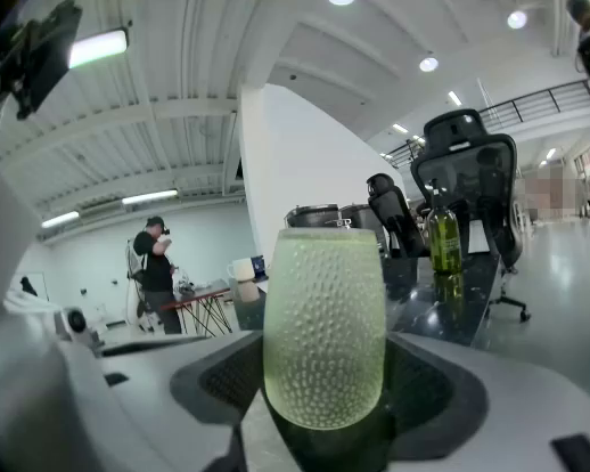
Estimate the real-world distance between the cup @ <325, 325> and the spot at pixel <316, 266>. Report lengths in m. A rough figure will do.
0.04
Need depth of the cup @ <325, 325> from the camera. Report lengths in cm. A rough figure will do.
8
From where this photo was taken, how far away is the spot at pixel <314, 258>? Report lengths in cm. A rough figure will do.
7
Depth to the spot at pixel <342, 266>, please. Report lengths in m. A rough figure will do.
0.07
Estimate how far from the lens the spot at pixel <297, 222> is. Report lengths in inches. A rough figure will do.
69
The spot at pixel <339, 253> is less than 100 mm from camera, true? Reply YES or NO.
YES
